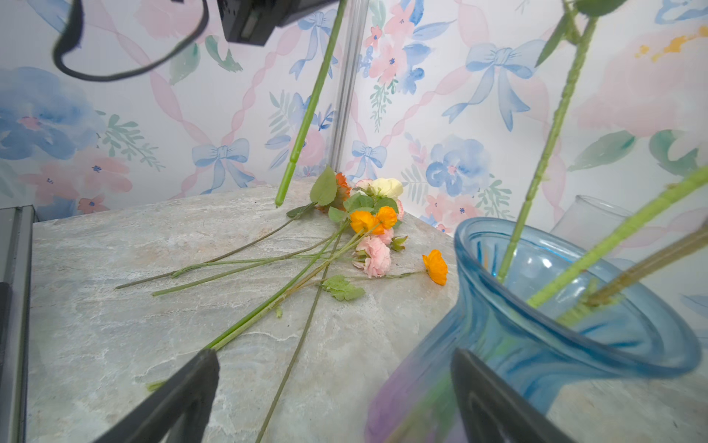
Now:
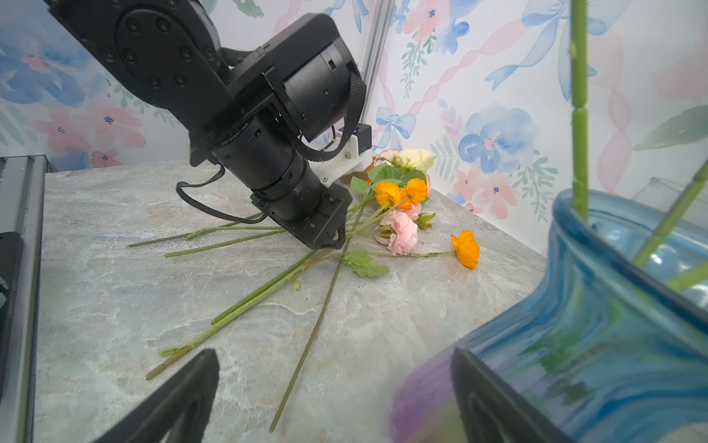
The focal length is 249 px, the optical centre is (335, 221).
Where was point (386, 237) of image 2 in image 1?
[362, 261]
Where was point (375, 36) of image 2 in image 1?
[345, 80]
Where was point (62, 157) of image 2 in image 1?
[49, 206]
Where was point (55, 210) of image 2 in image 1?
[44, 258]
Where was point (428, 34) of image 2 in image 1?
[391, 78]
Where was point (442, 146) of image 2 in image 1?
[412, 173]
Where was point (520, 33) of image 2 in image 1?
[465, 77]
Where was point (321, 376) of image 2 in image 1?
[302, 397]
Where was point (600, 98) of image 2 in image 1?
[535, 129]
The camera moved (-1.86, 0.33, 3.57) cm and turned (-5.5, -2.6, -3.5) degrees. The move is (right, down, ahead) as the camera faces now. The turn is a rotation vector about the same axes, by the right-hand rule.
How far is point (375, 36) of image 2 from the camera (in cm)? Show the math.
Match in image 1: (345, 80)
Lens distortion: small, but non-square pixels can throw off triangulation
Depth by eye ≈ 69.2 cm
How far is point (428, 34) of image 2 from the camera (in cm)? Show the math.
Match in image 1: (391, 78)
Lens distortion: small, but non-square pixels can throw off triangulation
Depth by eye ≈ 61.3 cm
